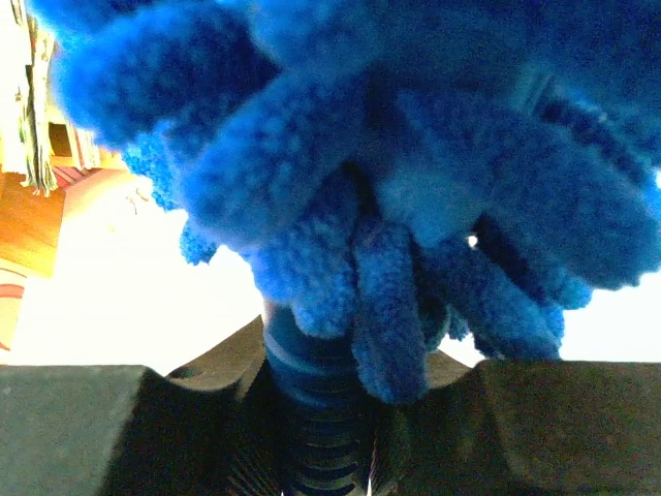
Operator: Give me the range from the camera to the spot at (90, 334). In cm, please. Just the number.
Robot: 43.8
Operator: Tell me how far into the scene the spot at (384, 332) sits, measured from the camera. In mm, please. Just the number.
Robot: 63
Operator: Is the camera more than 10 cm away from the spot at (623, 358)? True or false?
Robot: True.
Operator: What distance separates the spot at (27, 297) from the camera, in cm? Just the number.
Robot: 52.3
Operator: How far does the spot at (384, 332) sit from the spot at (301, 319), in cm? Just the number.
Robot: 1.3
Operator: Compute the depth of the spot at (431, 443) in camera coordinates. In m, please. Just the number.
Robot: 0.057
